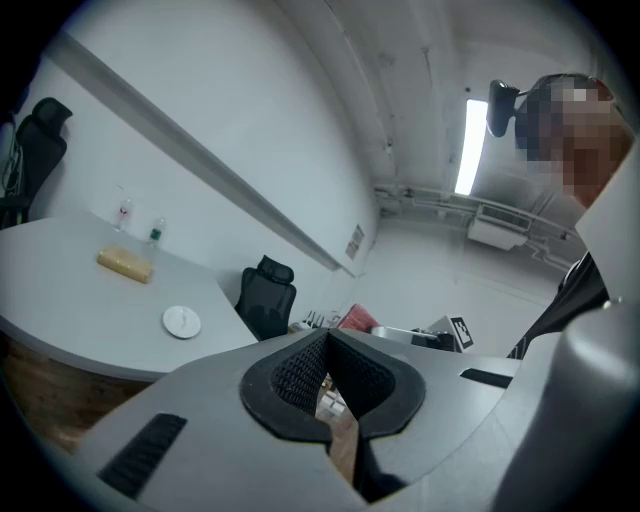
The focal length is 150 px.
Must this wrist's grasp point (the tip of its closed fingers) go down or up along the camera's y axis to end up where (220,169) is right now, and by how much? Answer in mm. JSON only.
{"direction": "up", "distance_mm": 683}

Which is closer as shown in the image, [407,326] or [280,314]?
[280,314]

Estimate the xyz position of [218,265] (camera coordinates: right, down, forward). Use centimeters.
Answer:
(-85.5, 7.9, 109.7)

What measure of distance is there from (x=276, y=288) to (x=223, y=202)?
807 mm

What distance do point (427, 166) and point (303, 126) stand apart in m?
1.823

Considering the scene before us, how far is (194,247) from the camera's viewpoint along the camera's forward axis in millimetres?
918

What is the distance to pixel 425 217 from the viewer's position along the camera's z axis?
268.5cm

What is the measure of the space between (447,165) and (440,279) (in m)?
1.788

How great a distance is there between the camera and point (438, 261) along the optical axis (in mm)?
2310

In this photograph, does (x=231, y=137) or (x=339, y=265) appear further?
(x=339, y=265)

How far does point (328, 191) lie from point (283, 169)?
655 mm

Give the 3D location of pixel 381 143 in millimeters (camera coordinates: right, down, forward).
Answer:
(789, -1519, 1694)

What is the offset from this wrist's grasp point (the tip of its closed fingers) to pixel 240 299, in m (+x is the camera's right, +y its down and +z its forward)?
(-0.595, 0.259, 0.870)

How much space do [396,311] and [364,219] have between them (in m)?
1.682

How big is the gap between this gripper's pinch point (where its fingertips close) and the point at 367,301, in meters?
2.765

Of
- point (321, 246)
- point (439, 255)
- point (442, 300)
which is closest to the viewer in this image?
point (321, 246)

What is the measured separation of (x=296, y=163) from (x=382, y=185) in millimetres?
1759

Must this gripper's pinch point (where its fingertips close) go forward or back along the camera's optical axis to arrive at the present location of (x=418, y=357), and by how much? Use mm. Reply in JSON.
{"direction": "back", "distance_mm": 48}

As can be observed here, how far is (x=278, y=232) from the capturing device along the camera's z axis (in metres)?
1.495

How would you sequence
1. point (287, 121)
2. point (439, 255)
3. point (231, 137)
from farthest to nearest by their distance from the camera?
point (439, 255), point (287, 121), point (231, 137)

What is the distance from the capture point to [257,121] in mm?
849

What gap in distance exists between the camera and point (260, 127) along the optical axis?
883mm

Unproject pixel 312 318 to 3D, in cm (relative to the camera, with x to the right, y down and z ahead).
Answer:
(-16.9, 102.1, 235.0)

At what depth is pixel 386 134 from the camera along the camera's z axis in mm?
1461

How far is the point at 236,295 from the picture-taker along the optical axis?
1.286 m

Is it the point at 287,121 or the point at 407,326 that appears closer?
the point at 287,121

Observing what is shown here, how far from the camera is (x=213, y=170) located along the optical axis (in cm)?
87.0
